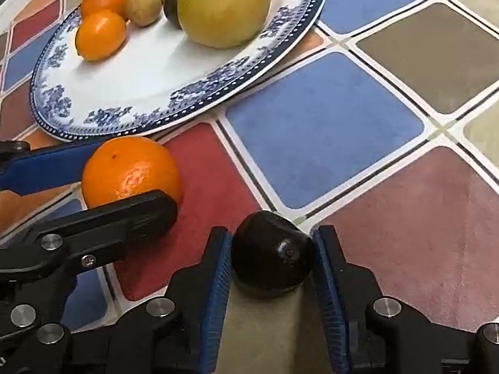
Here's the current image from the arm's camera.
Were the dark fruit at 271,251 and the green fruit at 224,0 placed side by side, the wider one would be the green fruit.
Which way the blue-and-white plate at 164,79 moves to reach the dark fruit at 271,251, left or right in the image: right.
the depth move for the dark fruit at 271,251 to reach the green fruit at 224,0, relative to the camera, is farther
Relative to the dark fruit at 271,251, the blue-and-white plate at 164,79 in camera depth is farther.
